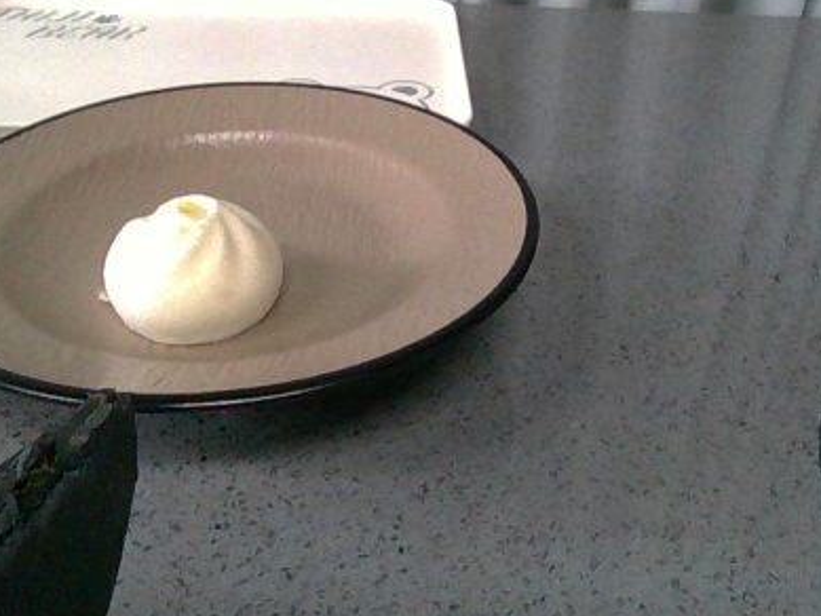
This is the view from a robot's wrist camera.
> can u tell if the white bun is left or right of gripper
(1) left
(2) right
1
